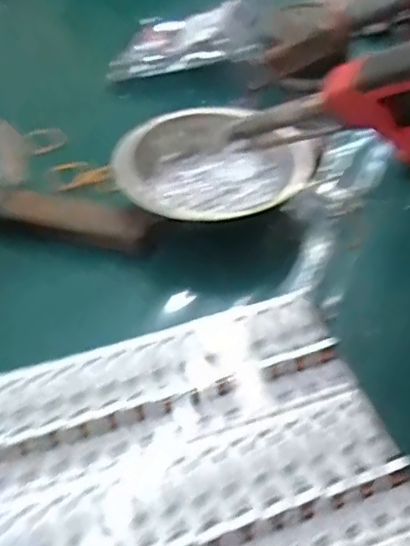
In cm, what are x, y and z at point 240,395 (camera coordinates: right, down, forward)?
(1.9, 6.6, 32.1)

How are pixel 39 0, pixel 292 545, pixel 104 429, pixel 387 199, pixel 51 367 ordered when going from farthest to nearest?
pixel 39 0 → pixel 387 199 → pixel 51 367 → pixel 104 429 → pixel 292 545

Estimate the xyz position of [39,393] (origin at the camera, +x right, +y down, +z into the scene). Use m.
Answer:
(-0.090, 0.065, 0.324)

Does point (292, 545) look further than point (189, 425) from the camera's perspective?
No

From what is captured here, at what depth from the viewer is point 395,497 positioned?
27.4 cm

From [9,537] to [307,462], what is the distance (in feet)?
0.468

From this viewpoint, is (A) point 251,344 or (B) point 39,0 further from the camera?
(B) point 39,0

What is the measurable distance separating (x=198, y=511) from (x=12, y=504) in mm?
89

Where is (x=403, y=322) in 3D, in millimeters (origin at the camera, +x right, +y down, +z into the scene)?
(116, 29, 348)

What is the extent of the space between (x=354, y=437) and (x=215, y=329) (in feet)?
0.339

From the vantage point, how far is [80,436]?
306 millimetres

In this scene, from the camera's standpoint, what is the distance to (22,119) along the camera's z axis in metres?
1.011

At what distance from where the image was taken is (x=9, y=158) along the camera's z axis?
500 mm

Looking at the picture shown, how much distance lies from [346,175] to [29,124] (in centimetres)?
71.0

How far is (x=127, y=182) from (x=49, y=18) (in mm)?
662

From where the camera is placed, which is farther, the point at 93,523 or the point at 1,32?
the point at 1,32

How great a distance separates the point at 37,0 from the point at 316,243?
717 mm

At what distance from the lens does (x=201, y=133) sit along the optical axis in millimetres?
456

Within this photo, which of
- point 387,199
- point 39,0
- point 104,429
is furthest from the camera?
point 39,0

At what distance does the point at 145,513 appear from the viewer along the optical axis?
278 millimetres

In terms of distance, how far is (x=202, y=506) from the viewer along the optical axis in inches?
10.88

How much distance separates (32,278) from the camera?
427mm

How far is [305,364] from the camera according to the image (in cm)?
32.9
